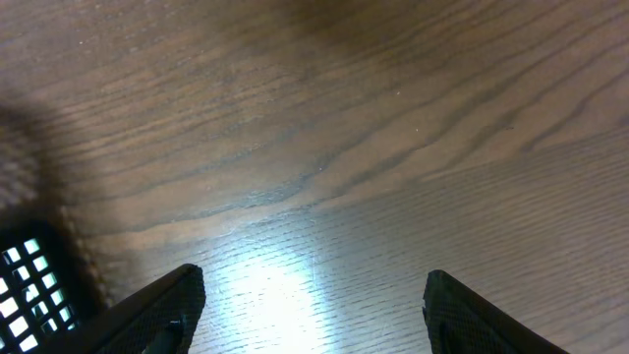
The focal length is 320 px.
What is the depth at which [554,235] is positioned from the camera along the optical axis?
0.221 metres

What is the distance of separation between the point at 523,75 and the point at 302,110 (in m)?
0.143

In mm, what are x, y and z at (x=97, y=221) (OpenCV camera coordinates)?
(-150, 32, 222)

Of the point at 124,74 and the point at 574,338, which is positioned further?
the point at 574,338

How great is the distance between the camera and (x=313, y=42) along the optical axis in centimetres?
20.0

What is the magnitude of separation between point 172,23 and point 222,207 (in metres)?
0.123

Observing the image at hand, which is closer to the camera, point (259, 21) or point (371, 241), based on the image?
point (259, 21)

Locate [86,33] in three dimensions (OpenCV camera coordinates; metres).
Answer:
(-0.142, -0.090, 0.200)

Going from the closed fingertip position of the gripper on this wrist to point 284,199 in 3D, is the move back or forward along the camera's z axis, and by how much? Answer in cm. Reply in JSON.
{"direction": "forward", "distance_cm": 12.3}

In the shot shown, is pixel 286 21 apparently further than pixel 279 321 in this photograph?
No

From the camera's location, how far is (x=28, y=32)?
0.657ft

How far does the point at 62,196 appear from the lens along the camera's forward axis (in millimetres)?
219

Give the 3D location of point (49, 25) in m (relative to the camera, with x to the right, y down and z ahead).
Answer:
(-0.165, -0.095, 0.199)

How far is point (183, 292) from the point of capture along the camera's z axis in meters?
0.083

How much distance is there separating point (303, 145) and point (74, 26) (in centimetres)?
16.3

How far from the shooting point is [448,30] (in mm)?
198

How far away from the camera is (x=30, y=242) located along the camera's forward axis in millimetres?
207

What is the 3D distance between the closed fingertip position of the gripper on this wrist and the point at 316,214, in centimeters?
12.6

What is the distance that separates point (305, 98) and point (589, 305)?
0.829ft

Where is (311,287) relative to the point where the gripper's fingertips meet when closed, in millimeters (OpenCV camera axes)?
(0, 46, 135)

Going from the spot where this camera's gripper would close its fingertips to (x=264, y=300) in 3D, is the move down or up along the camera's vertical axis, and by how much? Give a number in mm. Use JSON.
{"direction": "down", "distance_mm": 56}

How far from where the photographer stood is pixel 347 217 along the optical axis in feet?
0.722

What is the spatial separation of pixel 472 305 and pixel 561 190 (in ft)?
0.656

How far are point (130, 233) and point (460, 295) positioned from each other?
22.2cm

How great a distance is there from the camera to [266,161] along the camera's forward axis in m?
0.214
